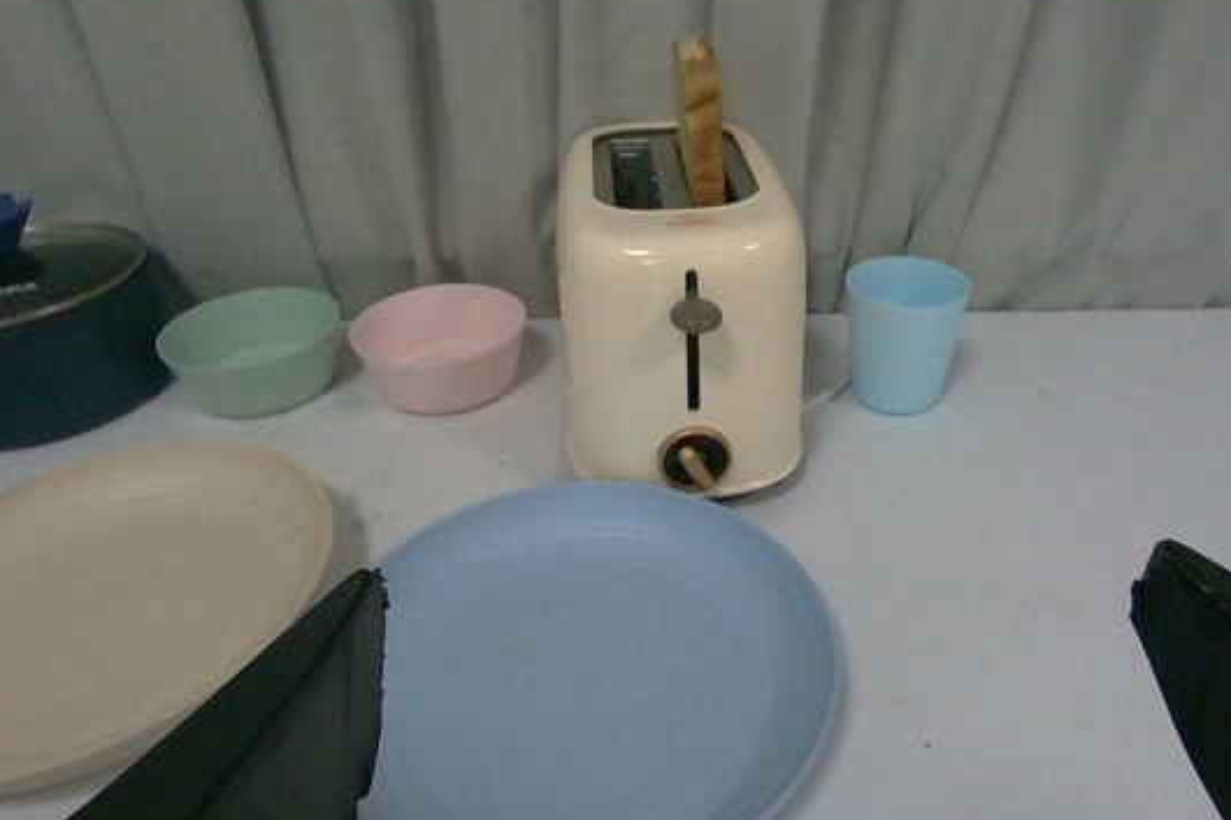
Q: Would light from a torch held at the cream toaster have to travel right or left across the picture to reach the light blue cup?
A: right
Q: Taking horizontal pixel position as a number rising toward the right, does the cream toaster score higher than the light blue cup?
A: no
